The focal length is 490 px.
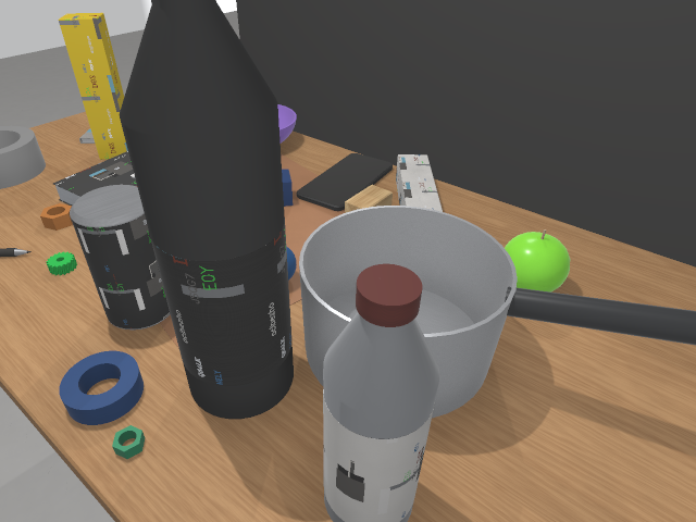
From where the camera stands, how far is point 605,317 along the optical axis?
341 millimetres

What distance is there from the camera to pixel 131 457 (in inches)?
13.90

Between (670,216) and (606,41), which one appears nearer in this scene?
(606,41)

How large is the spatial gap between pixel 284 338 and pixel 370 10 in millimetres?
746

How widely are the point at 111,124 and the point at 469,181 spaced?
2.046 feet

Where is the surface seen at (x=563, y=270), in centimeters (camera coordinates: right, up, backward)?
(20.5, -0.9, -48.0)

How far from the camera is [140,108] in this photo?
0.246 m

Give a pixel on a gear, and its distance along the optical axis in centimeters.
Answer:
(61, 263), 51.4 centimeters

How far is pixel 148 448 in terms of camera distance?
36.0 centimetres

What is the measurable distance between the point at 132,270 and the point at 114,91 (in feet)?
1.298

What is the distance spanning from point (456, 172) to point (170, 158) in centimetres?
77.1

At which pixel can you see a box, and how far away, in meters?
[96,78], 0.671 meters

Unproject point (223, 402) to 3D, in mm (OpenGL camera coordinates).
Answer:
(-95, -108, -371)

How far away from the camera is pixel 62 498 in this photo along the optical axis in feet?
3.729

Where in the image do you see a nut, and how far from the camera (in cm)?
[126, 436], 36.2 cm

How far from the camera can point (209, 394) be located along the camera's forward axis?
0.368 metres

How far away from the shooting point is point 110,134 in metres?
0.719

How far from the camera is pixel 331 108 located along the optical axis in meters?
1.065

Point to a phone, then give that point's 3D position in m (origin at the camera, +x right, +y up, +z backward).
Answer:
[344,181], at (-0.006, 0.110, -0.683)

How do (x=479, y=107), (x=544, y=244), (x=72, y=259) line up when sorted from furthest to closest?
(x=479, y=107)
(x=72, y=259)
(x=544, y=244)

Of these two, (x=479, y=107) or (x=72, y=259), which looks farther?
(x=479, y=107)
